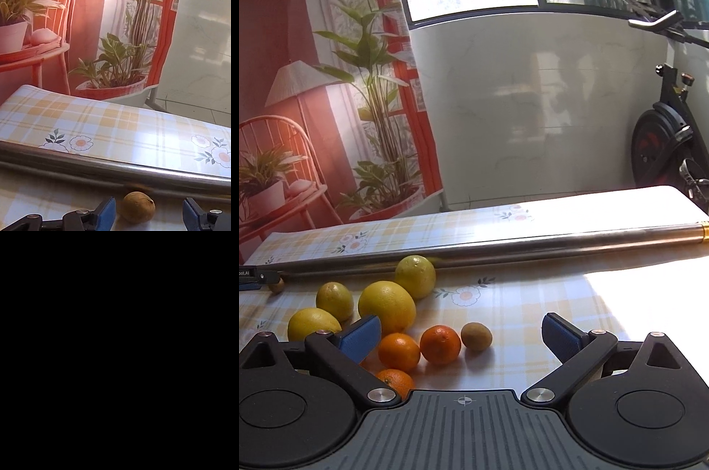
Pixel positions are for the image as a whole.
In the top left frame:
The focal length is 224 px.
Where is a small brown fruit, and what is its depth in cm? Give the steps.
Location: (137, 206)
Opposite edges: (135, 191), (136, 224)
Size in the image = √((136 - 135)² + (224 - 191)²) = 33 px
True size ≈ 2.8 cm
Depth = focal length × true size / size in the image = 224 × 2.8 / 33 = 19.0 cm
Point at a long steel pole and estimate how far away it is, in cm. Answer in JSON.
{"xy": [152, 173], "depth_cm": 20.0}
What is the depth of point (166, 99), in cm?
133.5
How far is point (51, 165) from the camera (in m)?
0.192
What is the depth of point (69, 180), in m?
0.196
